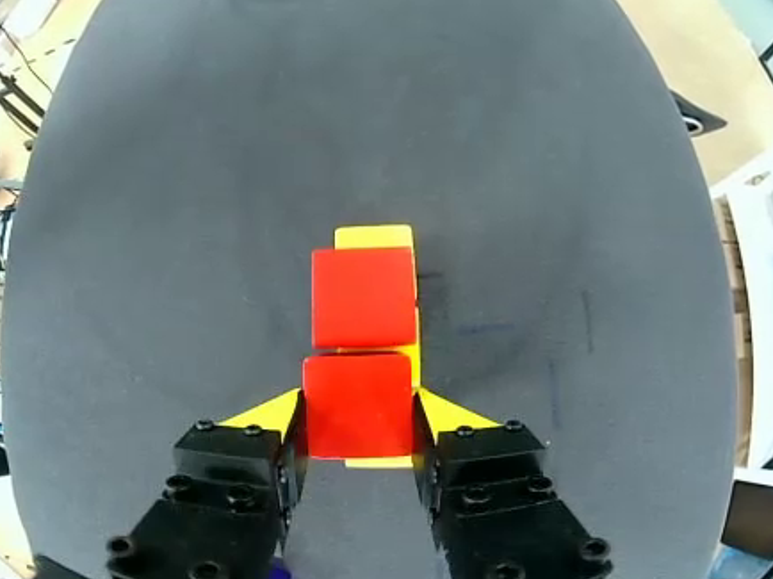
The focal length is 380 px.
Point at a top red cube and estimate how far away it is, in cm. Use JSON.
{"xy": [364, 287], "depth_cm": 11.2}
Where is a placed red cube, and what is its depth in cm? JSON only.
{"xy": [358, 394], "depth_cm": 11.6}
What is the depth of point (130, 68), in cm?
28.6
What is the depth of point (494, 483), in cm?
7.4
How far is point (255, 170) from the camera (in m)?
0.252
